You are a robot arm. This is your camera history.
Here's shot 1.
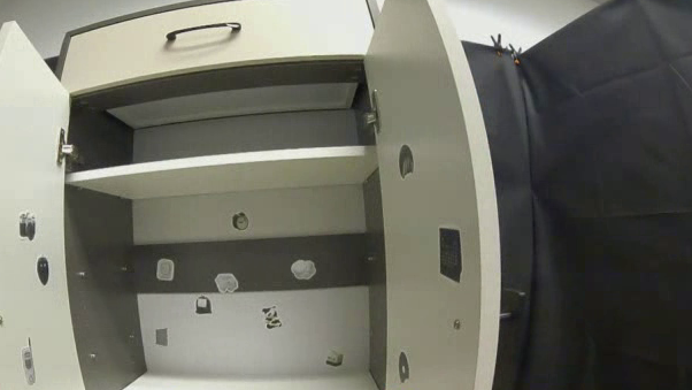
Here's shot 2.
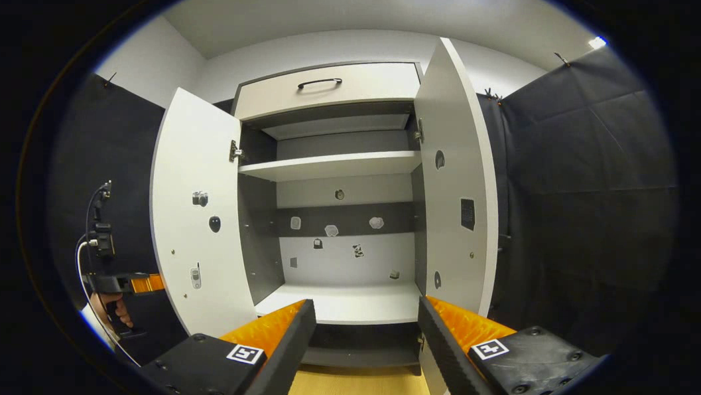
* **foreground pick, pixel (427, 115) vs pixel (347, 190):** pixel (427, 115)
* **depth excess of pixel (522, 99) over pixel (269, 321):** 23 inches
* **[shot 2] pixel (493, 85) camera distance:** 36 inches
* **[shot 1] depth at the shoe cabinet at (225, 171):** 20 inches
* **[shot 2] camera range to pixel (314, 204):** 30 inches
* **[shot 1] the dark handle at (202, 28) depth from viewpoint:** 18 inches
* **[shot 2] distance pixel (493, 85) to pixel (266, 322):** 60 inches
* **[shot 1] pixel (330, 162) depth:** 21 inches
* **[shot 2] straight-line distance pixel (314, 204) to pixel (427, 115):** 20 inches
